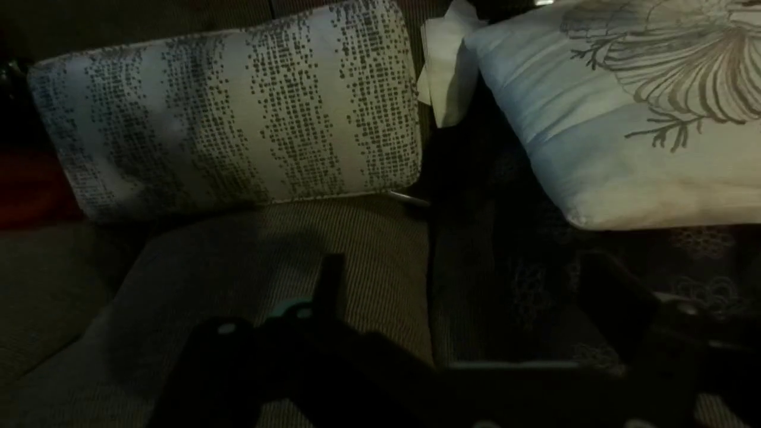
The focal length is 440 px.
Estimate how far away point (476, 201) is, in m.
0.657
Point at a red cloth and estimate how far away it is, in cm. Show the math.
Location: (38, 203)
Edges: (41, 152), (41, 224)
Apparent span = 224 − 152 = 72 px
Real span ≈ 13.1 cm
Depth = focal length × real span ÷ apparent span = 440 × 13.1 ÷ 72 = 80.1 cm
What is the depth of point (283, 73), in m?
0.584
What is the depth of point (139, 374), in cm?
52.1
